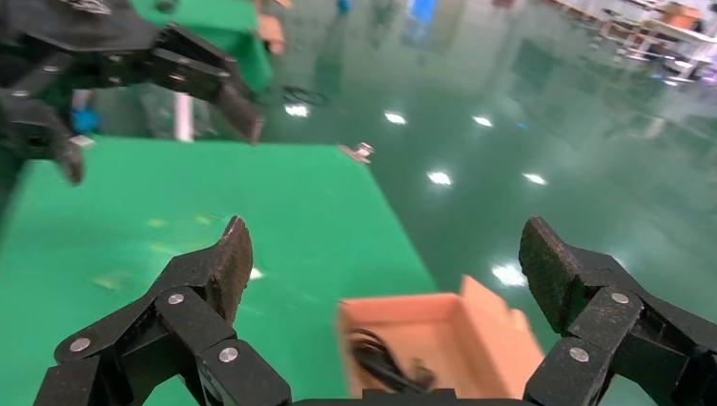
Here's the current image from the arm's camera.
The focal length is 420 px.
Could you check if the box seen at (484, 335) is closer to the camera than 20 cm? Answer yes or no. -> No.
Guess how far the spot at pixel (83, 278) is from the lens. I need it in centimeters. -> 55.0 cm.
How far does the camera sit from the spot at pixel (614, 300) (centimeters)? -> 9.6 cm.
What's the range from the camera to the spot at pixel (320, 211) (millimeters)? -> 770 mm.
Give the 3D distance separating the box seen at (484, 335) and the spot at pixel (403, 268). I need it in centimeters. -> 19.5 cm.
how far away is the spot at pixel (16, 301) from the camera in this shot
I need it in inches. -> 19.8 in.
